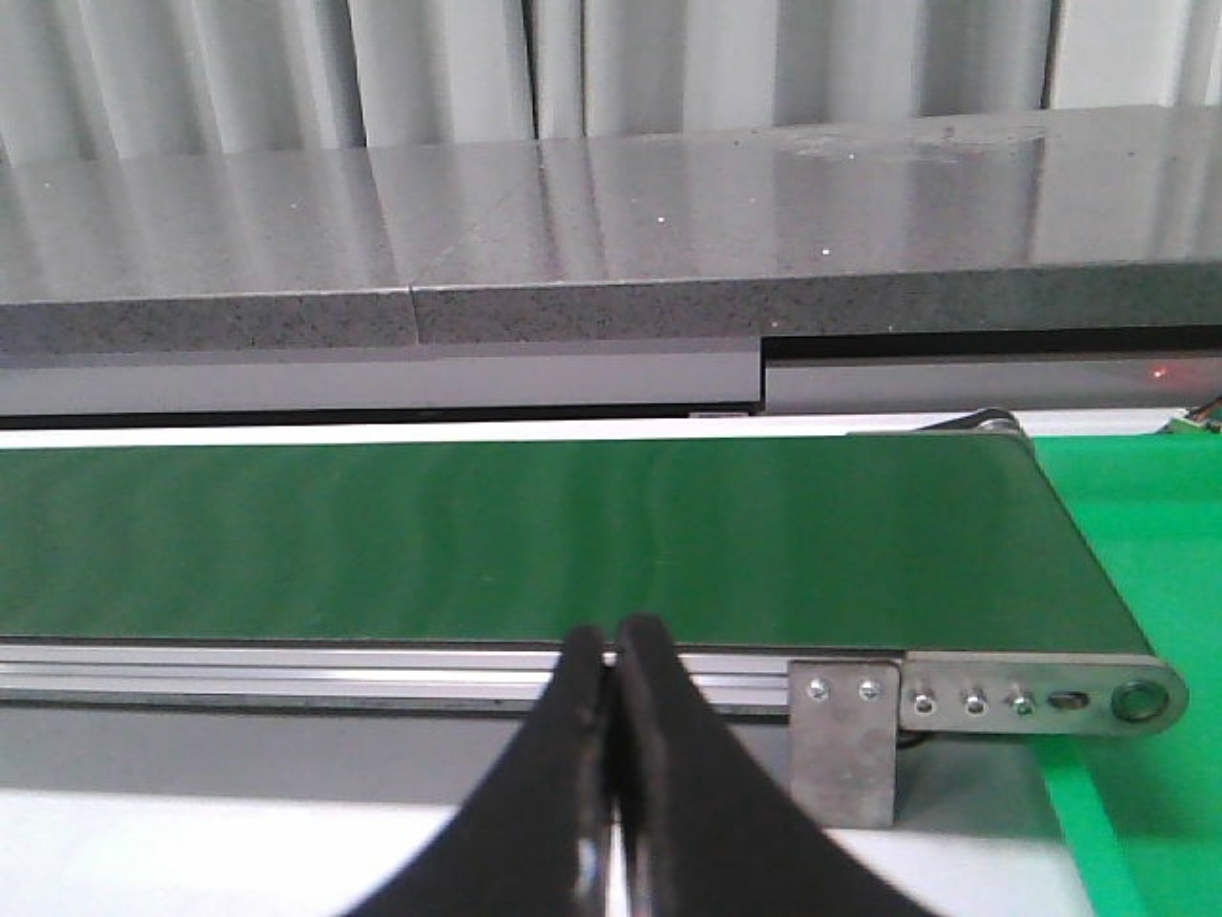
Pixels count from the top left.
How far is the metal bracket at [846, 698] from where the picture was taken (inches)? Roughly 11.3 inches.
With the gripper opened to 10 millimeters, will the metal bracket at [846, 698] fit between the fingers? no
